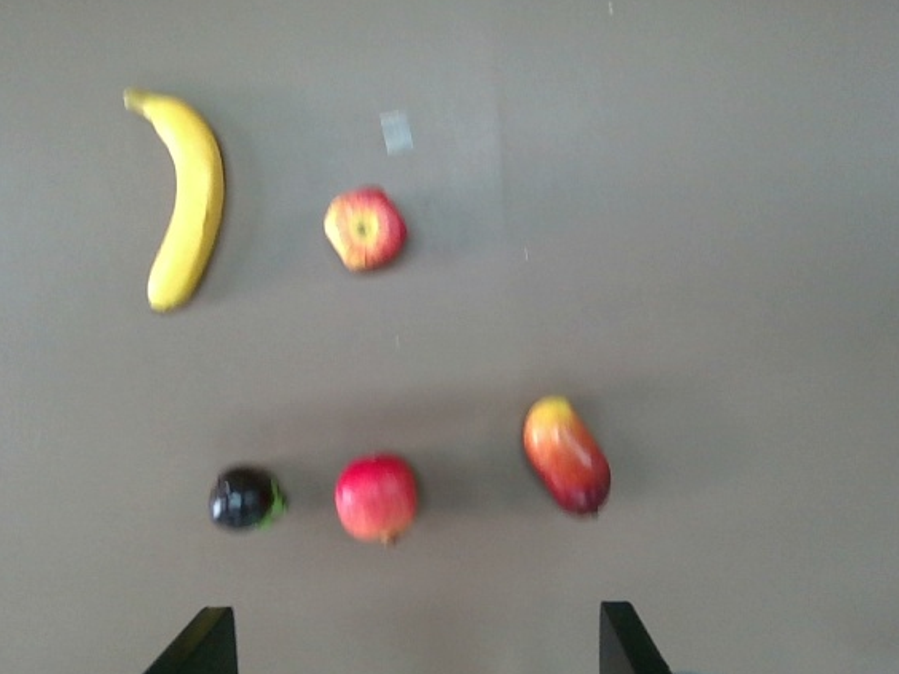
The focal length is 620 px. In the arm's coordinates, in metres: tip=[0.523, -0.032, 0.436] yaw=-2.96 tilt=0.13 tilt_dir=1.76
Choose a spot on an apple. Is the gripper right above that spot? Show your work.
Apple: pixel (367, 230)
Where the gripper would land: (449, 348)
Error right in the image ~ -0.066 m
Error up in the image ~ 0.111 m
Image right, in the arm's axes = (cos(yaw), sin(yaw)) = (cos(-2.96), sin(-2.96)) = (-0.984, -0.181)
Image up, in the arm's axes = (-sin(yaw), cos(yaw)) = (0.181, -0.984)
Move = error right * image right + error up * image up = -0.066 * (-0.984, -0.181) + 0.111 * (0.181, -0.984) = (0.085, -0.097) m
New position = tip + move = (0.523, -0.032) + (0.085, -0.097) = (0.608, -0.129) m
Distance to move = sqrt(0.085**2 + (-0.097)**2) = 0.129 m
Lined up (within 0.02 m)? 0.129 >= 0.02, so no
